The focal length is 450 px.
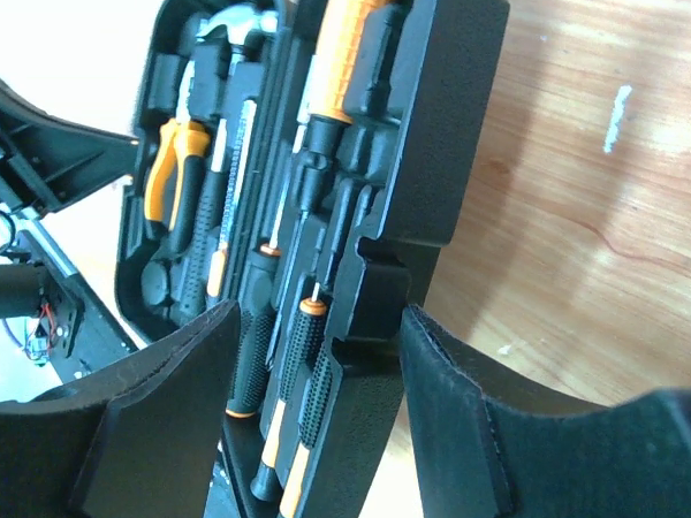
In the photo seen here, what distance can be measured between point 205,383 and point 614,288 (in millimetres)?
159

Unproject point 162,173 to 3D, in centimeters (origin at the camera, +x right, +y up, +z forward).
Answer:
(-13.7, 6.5, 33.2)

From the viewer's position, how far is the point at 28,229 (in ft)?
1.79

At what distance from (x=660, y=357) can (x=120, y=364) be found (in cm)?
18.5

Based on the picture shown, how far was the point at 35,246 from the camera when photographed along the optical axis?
1.731 ft

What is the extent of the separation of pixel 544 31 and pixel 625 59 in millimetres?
36

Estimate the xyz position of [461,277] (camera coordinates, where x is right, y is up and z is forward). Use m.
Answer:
(0.056, -0.009, 0.219)

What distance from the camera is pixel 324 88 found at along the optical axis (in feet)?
0.55

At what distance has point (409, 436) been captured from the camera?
9.35 inches

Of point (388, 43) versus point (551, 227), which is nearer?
point (388, 43)

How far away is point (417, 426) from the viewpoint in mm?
114

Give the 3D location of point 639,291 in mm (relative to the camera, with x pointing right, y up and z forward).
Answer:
(114, -13, 175)

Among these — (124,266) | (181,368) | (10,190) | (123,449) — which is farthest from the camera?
(124,266)

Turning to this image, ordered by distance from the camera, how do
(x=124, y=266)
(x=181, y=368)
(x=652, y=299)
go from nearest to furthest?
(x=181, y=368) → (x=652, y=299) → (x=124, y=266)

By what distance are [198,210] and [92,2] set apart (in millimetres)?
329

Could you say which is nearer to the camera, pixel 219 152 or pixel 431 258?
pixel 431 258

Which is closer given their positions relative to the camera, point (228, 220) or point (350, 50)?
point (350, 50)

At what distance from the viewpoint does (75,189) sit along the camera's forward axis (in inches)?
13.50

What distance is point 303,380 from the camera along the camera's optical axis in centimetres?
17.0

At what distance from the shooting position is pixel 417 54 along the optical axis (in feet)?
0.43

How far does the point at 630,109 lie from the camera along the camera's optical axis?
0.576 ft

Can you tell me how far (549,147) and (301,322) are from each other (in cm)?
13.0

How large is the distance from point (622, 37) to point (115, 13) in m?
0.45
